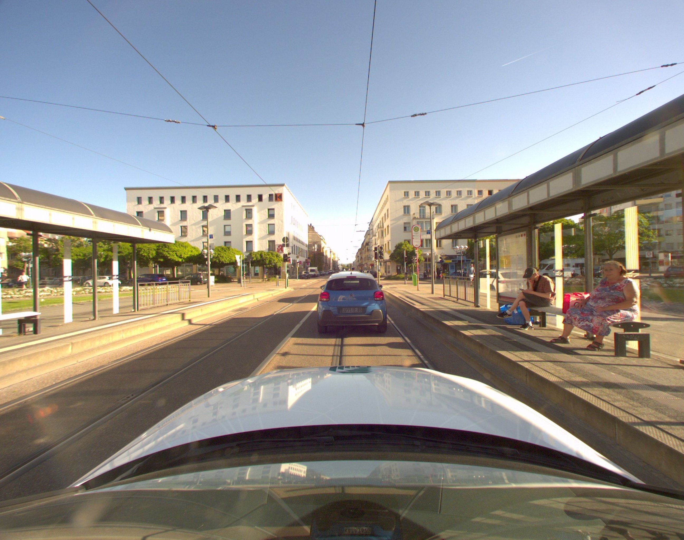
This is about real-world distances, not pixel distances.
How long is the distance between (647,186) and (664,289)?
16.6 metres

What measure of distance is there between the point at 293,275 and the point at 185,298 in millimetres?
41989

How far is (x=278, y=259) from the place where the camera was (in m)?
40.4

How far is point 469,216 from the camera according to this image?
237 inches

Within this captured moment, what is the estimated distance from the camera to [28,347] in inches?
167

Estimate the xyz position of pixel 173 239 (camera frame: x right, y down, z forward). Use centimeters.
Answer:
(-570, -93, 841)

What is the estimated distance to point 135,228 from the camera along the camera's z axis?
6.91 meters

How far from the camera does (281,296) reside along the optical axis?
15.7 metres

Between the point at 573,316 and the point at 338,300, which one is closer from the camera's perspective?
the point at 573,316

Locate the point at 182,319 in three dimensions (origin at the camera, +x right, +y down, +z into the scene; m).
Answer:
(-4.93, 1.50, 7.66)

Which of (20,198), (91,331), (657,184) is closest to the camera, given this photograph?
(657,184)

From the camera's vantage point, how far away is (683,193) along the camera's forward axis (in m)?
3.19

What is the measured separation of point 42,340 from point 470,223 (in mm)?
9030

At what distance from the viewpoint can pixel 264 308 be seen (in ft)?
35.5

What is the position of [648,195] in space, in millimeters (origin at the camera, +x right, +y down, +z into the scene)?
(4204, -1007, 3565)

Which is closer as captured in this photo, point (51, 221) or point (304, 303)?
point (51, 221)

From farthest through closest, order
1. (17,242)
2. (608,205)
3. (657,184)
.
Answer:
(17,242) → (608,205) → (657,184)

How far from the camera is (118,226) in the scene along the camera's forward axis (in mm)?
6421

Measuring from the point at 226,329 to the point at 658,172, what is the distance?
862 cm

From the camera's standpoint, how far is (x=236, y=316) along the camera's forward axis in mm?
8940

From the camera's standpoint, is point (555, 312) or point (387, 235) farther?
point (387, 235)

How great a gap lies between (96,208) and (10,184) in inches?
53.4

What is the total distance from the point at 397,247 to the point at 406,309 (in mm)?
32617
